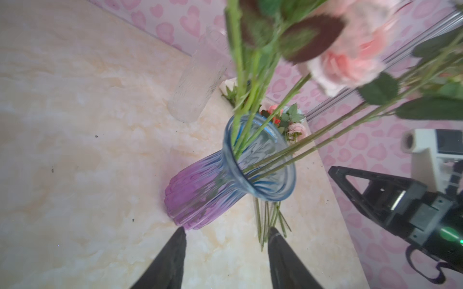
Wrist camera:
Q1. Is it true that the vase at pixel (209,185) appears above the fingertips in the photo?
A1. Yes.

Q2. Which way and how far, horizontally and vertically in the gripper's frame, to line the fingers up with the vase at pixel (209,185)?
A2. You'd move 2.0 centimetres left and 6.3 centimetres down.

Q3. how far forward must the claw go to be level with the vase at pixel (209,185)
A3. 12.0 centimetres from the fingertips.

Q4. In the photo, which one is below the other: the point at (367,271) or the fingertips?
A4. In the photo, the point at (367,271) is below the fingertips.

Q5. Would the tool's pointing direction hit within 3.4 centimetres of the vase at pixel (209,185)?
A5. No.

